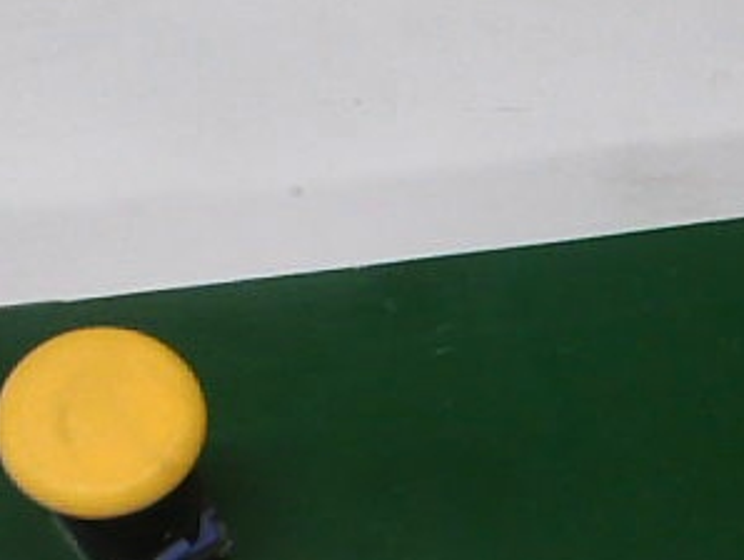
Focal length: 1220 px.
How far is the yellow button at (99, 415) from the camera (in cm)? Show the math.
Physical span ≈ 3.5 cm
Endpoints: (99, 328), (99, 518)
Span in the image = 518 − 328 = 190 px
Depth = focal length × physical span / span in the image = 1220 × 3.5 / 190 = 22.5 cm
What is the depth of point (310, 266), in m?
0.40
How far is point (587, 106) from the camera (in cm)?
43.6
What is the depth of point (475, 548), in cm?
30.0
